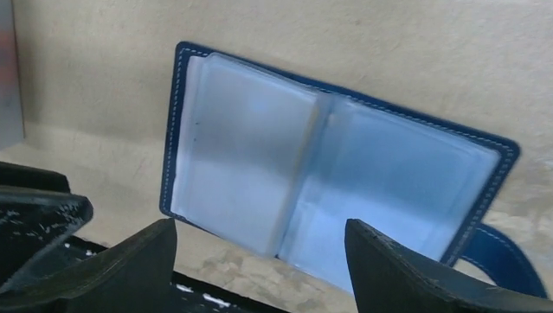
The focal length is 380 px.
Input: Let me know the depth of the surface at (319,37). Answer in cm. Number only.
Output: 16.5
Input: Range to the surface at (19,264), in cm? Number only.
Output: 14.4
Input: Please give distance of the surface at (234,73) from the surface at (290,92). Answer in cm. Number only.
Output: 2.8
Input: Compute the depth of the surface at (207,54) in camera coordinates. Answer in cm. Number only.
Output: 18.1
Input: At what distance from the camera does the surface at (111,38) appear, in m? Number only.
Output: 0.191
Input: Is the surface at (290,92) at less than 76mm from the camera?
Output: no
